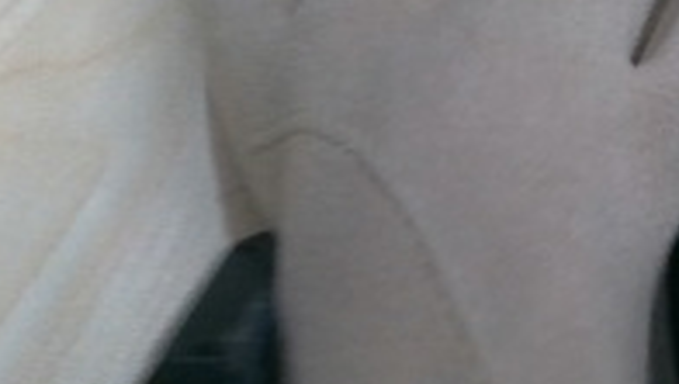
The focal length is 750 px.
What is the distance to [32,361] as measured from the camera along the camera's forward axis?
115 mm

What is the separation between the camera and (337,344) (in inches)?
3.24

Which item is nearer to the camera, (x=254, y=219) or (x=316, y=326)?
(x=316, y=326)

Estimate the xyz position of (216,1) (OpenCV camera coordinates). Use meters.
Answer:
(-0.018, -0.028, 0.116)

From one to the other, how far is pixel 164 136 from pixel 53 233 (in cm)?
2.3

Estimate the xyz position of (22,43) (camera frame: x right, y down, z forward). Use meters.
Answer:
(-0.054, -0.025, 0.137)

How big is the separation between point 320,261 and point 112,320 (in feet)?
0.148

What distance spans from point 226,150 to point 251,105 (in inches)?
0.65

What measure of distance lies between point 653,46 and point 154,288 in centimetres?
8.3

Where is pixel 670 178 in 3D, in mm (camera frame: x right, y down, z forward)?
(44, -2, 95)

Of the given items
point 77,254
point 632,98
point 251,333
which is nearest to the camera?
point 251,333

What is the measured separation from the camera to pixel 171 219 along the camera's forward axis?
0.403 feet

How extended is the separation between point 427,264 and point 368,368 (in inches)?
0.53

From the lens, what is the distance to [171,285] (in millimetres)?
118

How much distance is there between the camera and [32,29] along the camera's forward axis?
13.8cm

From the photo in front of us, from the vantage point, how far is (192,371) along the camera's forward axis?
6.9 centimetres

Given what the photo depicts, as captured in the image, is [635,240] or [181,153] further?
[181,153]

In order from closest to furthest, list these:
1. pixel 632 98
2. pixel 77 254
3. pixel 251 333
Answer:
pixel 251 333 → pixel 632 98 → pixel 77 254

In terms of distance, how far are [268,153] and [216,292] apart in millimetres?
25

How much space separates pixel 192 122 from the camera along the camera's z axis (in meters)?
0.128

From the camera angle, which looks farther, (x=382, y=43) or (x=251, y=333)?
(x=382, y=43)

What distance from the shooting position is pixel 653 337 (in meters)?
0.089

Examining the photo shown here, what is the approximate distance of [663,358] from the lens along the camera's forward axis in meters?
0.089
